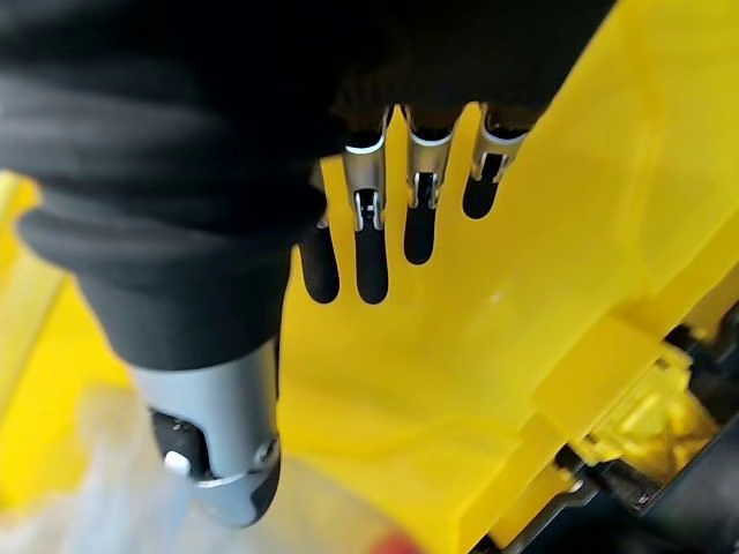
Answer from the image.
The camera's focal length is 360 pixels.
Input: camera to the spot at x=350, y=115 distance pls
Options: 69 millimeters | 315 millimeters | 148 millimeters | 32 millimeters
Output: 69 millimeters
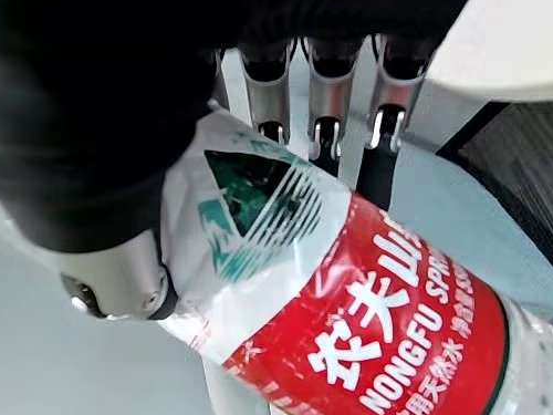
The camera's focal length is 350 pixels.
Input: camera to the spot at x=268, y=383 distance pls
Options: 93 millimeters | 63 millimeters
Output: 93 millimeters
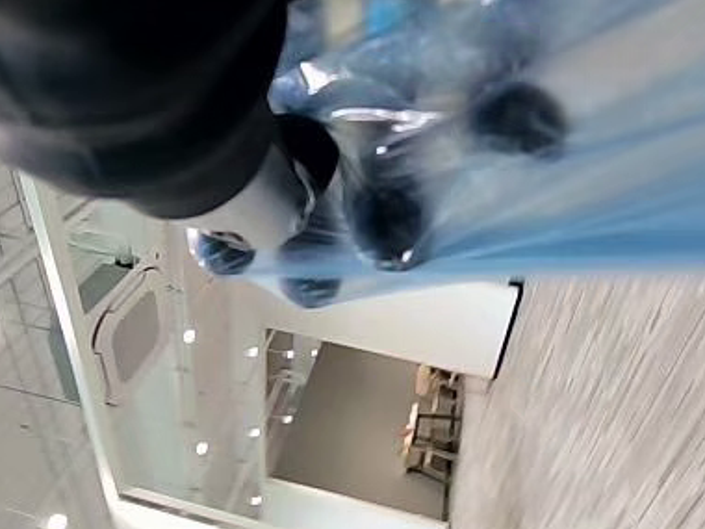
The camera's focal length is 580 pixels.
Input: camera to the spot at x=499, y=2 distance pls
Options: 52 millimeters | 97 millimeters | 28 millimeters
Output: 97 millimeters
